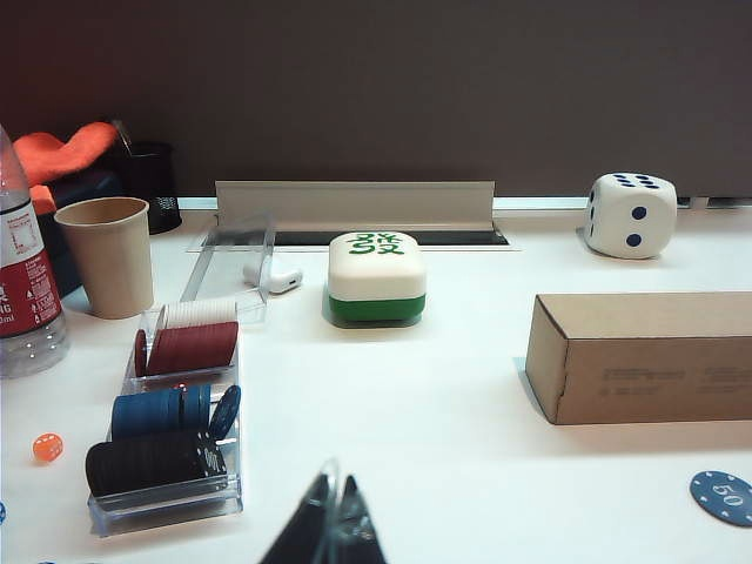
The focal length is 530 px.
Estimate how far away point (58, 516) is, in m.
0.29
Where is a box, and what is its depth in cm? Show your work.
Location: (642, 356)
Opposite edges: (638, 292), (639, 422)
Apparent span = √((639 - 638)² + (422 - 292)²) = 130 px
Real span ≈ 9.0 cm
Depth = focal length × real span / apparent span = 530 × 9.0 / 130 = 36.7 cm
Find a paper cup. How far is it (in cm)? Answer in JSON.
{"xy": [107, 255], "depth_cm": 44.7}
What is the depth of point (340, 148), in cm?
71.0
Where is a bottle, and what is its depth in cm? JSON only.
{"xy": [22, 294], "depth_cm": 37.6}
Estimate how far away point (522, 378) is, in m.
0.41
